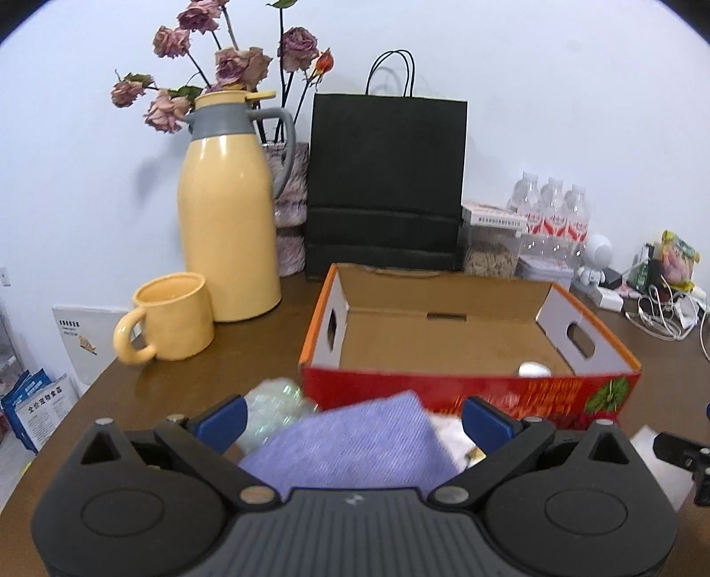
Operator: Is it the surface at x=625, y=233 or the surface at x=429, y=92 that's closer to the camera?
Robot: the surface at x=429, y=92
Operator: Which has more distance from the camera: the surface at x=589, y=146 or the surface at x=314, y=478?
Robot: the surface at x=589, y=146
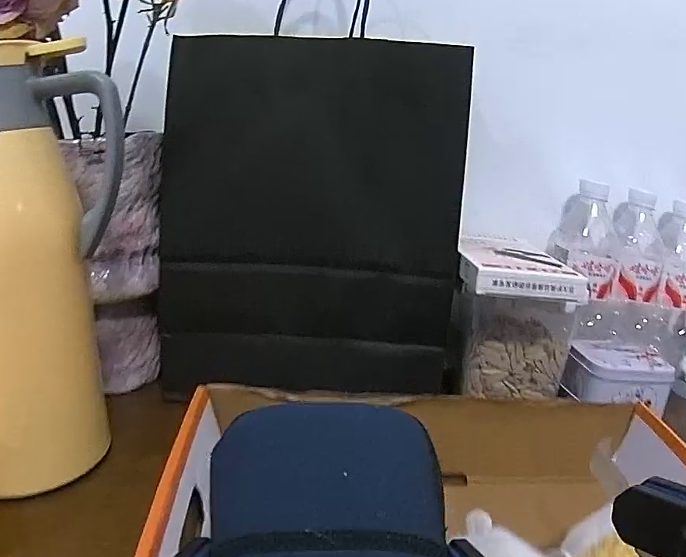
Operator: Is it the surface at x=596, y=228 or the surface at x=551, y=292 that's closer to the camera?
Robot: the surface at x=551, y=292
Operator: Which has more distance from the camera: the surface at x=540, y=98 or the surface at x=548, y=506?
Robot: the surface at x=540, y=98
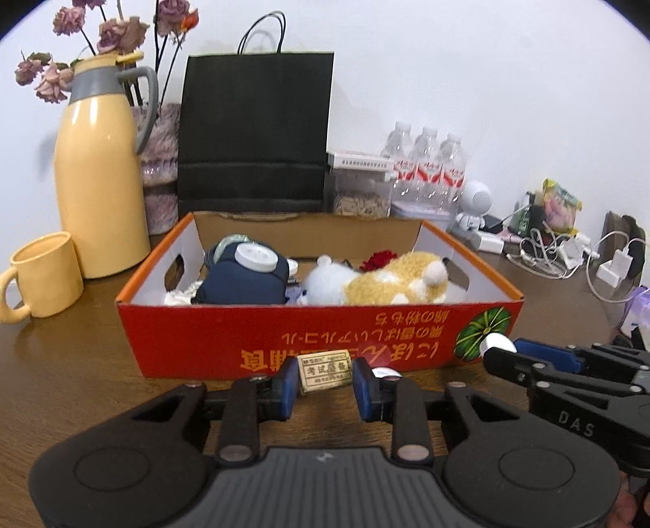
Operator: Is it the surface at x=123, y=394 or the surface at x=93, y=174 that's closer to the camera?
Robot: the surface at x=123, y=394
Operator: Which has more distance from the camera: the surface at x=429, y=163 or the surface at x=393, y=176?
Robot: the surface at x=429, y=163
